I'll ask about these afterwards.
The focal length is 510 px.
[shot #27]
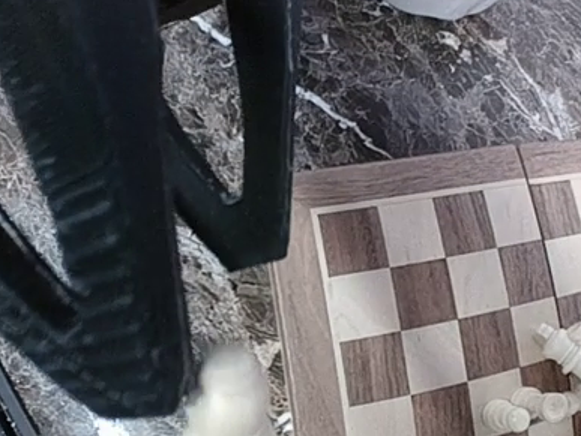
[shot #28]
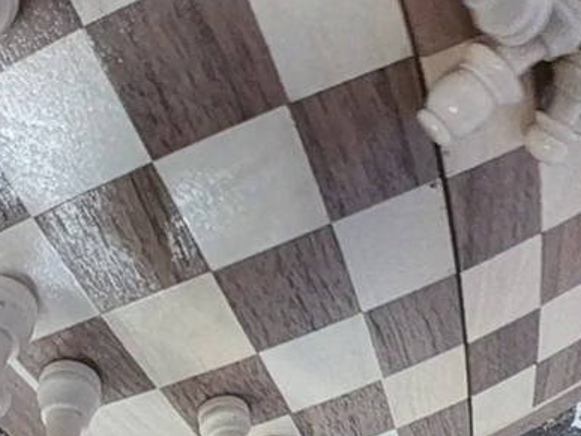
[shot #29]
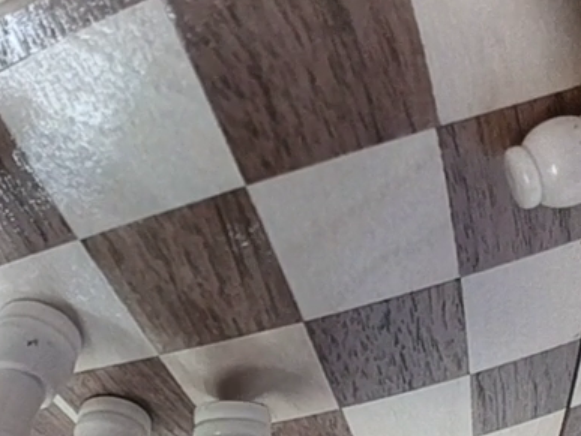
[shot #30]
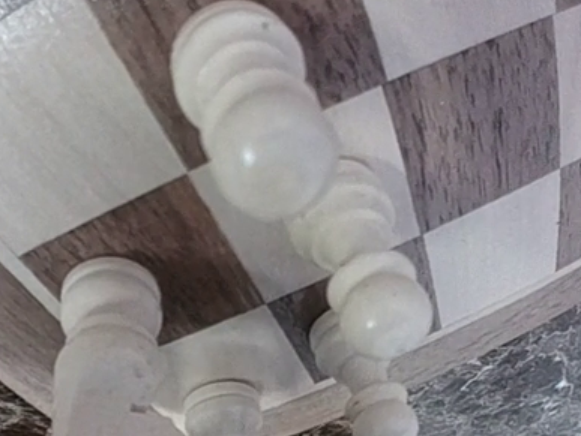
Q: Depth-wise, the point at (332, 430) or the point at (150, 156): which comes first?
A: The point at (150, 156).
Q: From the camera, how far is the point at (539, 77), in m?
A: 0.074 m.
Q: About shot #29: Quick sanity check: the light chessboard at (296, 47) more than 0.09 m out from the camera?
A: Nope.
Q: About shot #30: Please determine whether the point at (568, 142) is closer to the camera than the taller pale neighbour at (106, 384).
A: Nope.
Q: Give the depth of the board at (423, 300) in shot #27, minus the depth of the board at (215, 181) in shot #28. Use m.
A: 0.132 m.
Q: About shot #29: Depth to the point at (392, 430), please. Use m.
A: 0.117 m.
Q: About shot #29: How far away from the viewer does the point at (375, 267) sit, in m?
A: 0.087 m.
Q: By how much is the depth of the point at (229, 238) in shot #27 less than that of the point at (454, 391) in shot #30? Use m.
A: 0.077 m.
